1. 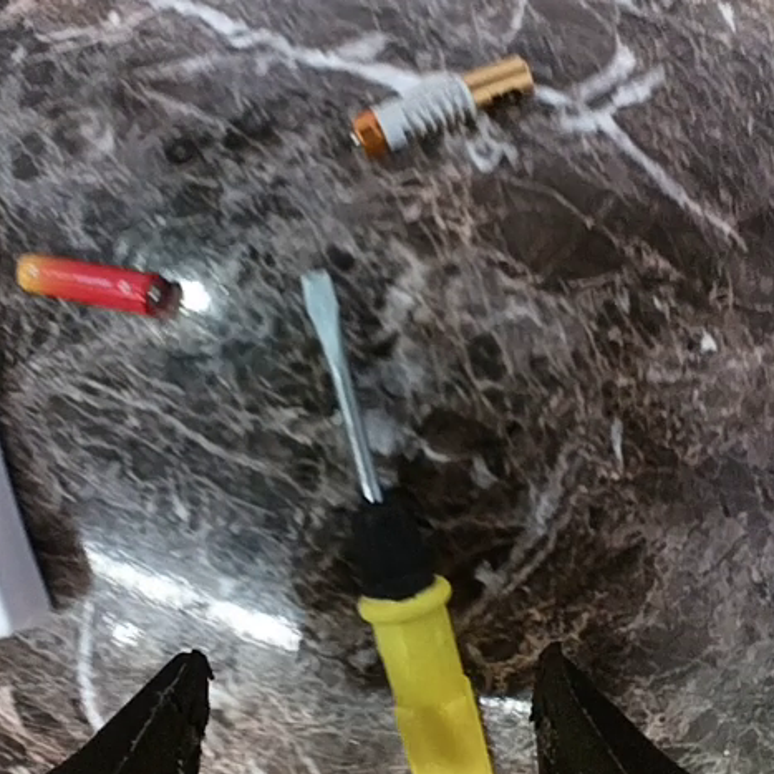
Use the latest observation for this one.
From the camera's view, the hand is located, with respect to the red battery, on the right.
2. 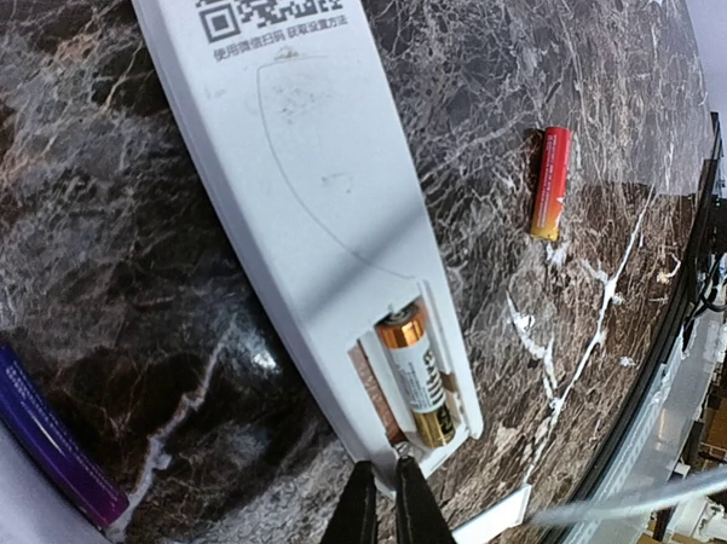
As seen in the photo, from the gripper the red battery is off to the right.
